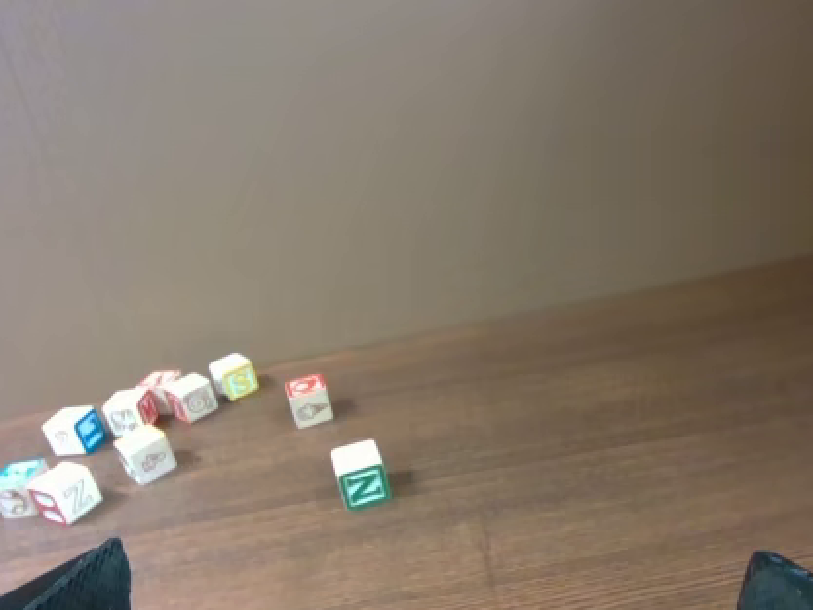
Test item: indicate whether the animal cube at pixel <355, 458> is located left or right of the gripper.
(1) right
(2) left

(2) left

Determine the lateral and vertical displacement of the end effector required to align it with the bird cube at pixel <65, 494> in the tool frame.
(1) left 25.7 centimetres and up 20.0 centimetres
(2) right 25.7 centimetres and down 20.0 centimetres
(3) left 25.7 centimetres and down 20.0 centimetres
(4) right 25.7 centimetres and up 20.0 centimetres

(3) left 25.7 centimetres and down 20.0 centimetres

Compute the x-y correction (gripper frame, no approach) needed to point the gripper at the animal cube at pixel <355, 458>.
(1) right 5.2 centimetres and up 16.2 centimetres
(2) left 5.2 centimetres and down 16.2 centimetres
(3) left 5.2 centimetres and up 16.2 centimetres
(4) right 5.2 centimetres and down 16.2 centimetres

(2) left 5.2 centimetres and down 16.2 centimetres

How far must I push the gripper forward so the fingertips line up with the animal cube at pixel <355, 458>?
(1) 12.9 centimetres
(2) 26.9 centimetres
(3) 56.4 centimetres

(2) 26.9 centimetres

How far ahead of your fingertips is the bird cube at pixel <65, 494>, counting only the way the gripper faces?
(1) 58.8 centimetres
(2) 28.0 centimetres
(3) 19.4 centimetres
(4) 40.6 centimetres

(2) 28.0 centimetres

